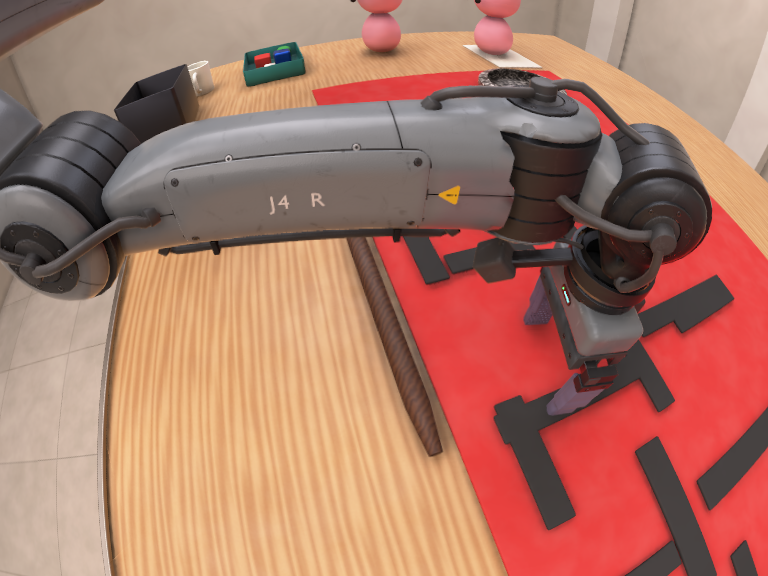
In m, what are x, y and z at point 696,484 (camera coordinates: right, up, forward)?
(0.323, -0.203, 0.251)

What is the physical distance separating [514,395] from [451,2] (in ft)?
10.284

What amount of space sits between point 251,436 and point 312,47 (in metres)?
1.248

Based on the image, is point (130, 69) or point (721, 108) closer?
point (721, 108)

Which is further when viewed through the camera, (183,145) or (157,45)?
(157,45)

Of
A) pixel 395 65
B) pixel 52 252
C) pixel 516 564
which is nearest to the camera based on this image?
pixel 52 252

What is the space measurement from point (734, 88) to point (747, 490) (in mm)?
2507

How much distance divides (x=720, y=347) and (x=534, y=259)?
36.8 centimetres

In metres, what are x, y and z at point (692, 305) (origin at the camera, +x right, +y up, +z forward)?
(0.412, -0.023, 0.379)

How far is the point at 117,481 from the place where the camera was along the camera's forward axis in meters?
0.284

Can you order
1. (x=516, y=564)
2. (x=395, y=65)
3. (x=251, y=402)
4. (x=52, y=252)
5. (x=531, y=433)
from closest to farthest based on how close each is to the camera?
(x=52, y=252) < (x=516, y=564) < (x=531, y=433) < (x=251, y=402) < (x=395, y=65)

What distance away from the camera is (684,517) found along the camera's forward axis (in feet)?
0.749

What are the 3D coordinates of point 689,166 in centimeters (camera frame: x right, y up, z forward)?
(16.2, 6.4, 14.4)

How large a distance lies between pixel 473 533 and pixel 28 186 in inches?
15.25

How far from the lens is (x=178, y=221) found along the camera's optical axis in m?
0.166

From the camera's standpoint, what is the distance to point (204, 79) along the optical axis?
847mm

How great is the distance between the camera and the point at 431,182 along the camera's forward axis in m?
0.173

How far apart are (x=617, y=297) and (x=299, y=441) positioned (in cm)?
29.1

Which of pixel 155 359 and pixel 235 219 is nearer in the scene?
pixel 235 219

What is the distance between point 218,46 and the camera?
2.134 m

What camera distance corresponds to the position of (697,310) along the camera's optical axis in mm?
374

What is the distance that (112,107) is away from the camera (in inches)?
83.78

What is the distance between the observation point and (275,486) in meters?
0.295
